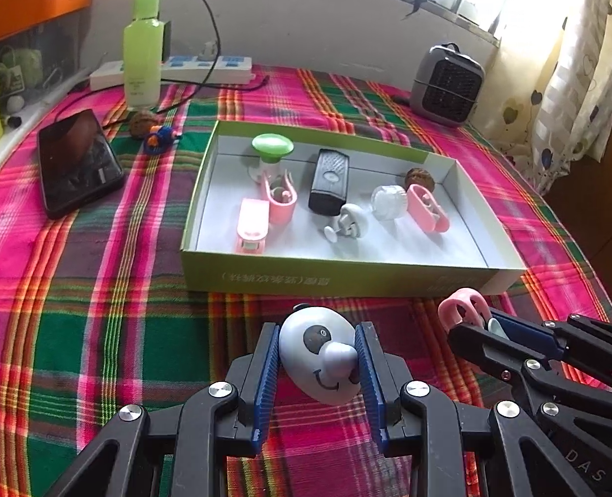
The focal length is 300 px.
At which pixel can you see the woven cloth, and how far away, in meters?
(71, 314), 0.138 meters

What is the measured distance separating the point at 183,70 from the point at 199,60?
0.148 feet

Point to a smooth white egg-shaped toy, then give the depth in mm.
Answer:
(323, 353), 108 mm

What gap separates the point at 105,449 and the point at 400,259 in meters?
0.21

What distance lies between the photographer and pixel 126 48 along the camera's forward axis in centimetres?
23.7

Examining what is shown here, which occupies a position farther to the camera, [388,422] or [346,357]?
[346,357]

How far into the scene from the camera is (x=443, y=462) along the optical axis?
0.05m

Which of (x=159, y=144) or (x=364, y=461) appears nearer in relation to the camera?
(x=364, y=461)

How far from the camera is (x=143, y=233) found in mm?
186

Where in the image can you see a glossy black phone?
[76, 161]

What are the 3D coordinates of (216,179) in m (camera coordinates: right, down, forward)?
(-0.072, -0.056, 0.234)

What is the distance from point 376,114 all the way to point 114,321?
0.41 metres

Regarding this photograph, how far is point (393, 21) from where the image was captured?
1.658 feet

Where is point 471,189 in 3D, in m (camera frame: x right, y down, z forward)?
(0.161, -0.059, 0.262)

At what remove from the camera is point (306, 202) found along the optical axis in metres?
0.24

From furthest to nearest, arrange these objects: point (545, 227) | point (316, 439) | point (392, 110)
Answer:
1. point (392, 110)
2. point (545, 227)
3. point (316, 439)

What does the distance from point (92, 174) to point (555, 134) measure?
0.80m

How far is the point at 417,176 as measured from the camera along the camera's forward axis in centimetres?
26.5

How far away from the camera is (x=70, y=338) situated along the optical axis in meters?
0.13

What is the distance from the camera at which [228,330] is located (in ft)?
0.52
